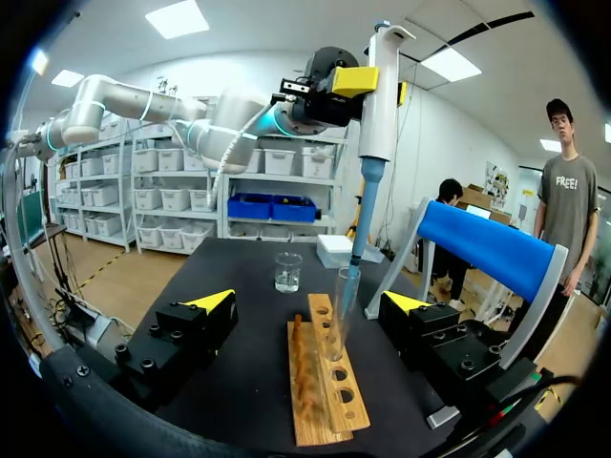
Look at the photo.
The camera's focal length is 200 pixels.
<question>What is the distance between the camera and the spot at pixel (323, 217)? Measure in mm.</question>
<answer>It's roughly 2184 mm from the lens.</answer>
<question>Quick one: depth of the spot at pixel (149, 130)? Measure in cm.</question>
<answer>147.3 cm, roughly.</answer>
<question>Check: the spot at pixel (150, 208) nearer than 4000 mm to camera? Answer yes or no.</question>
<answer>yes</answer>
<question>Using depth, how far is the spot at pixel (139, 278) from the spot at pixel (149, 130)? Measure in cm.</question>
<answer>Best guess: 153.8 cm.</answer>
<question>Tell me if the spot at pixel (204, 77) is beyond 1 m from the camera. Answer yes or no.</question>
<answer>yes</answer>
